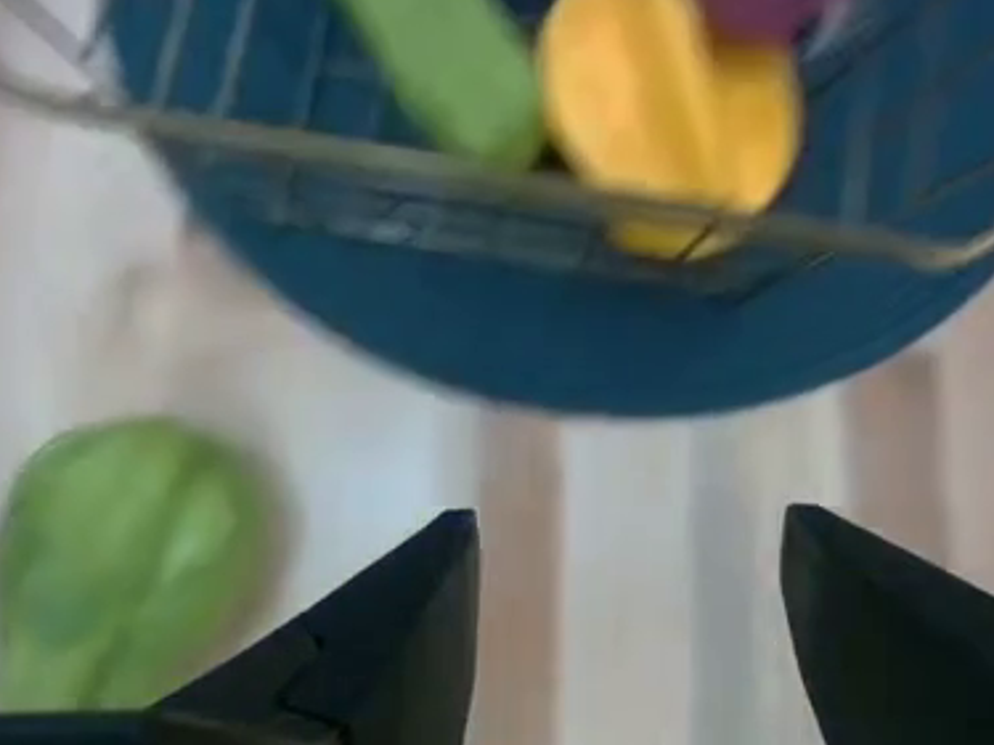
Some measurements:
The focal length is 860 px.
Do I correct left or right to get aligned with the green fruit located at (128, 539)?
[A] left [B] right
A
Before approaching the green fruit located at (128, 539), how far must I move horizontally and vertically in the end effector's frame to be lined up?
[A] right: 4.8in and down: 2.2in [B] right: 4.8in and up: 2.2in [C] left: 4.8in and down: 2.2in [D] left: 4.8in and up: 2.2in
C
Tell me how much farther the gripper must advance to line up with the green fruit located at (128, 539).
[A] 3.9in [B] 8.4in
A
